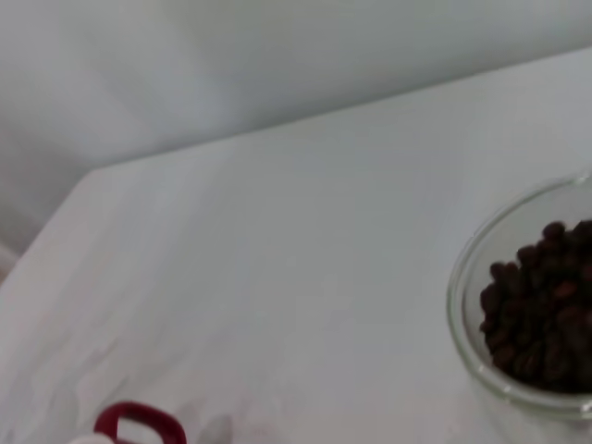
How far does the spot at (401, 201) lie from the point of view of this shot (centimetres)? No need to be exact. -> approximately 35 cm
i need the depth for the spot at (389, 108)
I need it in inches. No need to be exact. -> approximately 17 in
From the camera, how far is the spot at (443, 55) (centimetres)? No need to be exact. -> approximately 41 cm
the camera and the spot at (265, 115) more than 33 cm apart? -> yes
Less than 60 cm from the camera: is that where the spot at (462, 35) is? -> yes
